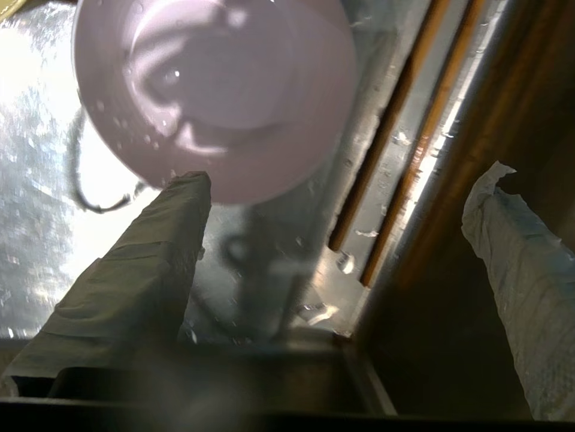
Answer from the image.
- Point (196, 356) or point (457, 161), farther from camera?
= point (196, 356)
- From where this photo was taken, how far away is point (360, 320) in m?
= 0.290
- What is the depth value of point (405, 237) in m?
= 0.259
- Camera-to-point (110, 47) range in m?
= 0.183
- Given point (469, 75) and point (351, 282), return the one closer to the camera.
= point (469, 75)
